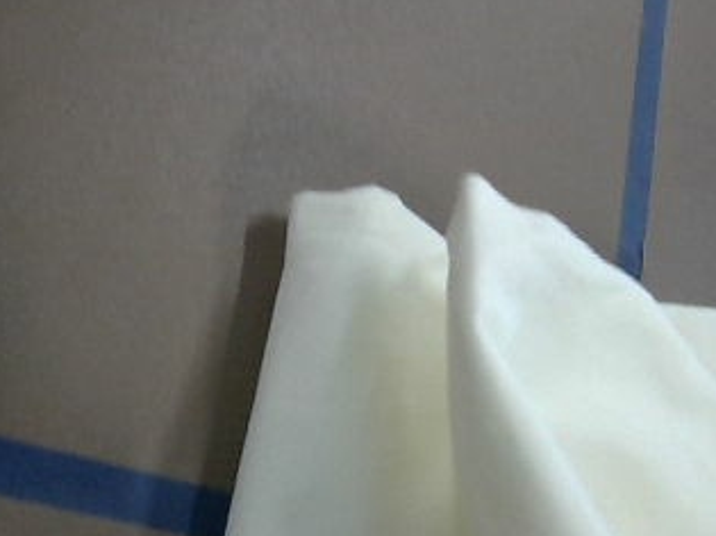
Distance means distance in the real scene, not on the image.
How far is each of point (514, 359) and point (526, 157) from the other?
0.066 metres

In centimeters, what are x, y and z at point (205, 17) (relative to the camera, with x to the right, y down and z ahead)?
(-3.3, -5.4, 22.4)

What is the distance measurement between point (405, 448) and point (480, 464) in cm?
1.8

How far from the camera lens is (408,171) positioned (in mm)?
249

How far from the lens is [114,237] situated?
20.4 centimetres

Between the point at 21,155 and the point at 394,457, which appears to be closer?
the point at 21,155

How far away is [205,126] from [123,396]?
0.059 m

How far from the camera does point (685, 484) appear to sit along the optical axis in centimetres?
25.0

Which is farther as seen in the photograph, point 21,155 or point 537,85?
point 537,85

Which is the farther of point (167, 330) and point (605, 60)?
point (605, 60)

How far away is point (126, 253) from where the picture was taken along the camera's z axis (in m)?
0.205

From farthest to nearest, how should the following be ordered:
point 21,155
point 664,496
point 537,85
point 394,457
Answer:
point 537,85
point 664,496
point 394,457
point 21,155

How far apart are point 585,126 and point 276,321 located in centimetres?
11.5

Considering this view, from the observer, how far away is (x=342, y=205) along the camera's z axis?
0.230 m

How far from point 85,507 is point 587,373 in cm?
11.5

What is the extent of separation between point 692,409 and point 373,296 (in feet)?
0.284

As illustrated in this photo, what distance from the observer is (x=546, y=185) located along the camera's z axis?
0.275 m

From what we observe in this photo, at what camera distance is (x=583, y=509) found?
207mm

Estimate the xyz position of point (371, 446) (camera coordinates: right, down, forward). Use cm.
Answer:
(0.3, 3.7, 21.9)

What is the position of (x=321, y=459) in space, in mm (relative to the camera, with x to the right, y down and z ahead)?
(-7, 39, 215)

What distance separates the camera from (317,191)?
0.758 ft

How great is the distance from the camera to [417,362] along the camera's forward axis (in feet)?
0.743

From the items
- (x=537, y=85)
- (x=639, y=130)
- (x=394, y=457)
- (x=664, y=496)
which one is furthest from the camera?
(x=639, y=130)
